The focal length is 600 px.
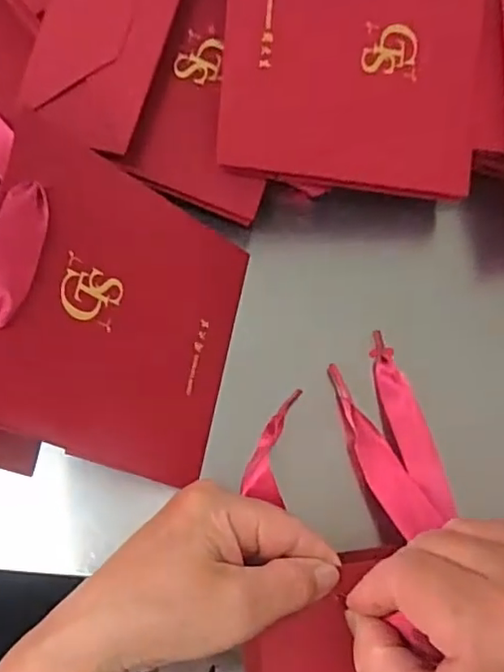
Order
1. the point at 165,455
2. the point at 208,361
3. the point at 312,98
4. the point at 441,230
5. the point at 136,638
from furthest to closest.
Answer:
the point at 441,230 > the point at 312,98 > the point at 208,361 > the point at 165,455 > the point at 136,638

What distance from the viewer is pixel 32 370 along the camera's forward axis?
253mm

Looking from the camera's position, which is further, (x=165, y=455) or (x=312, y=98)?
(x=312, y=98)

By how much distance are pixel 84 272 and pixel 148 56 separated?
12.9 centimetres

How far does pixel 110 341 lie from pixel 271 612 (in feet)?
0.467

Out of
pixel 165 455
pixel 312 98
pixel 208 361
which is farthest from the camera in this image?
pixel 312 98

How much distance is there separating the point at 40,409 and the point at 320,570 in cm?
13.9

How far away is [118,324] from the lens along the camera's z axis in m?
0.286

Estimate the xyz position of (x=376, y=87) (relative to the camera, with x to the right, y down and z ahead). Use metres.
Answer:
(0.063, -0.125, 0.365)

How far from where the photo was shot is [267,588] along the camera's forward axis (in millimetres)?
216

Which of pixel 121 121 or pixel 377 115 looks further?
pixel 377 115

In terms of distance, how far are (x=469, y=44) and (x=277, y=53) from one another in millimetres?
107

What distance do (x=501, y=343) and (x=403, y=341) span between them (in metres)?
0.060

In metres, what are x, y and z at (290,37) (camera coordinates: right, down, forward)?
(0.017, -0.148, 0.358)

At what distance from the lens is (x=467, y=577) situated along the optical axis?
0.189 meters

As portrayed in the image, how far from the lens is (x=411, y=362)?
0.413m

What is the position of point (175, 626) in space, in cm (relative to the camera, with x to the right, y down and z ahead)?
(-2.7, 10.6, 20.0)

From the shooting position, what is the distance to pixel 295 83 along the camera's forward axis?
35.5cm

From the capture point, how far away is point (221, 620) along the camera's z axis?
20.3 centimetres

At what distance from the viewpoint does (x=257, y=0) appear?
0.358 meters

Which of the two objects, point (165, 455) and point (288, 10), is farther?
point (288, 10)

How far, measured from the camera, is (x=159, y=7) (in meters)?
0.346

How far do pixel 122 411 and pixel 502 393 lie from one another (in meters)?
0.255
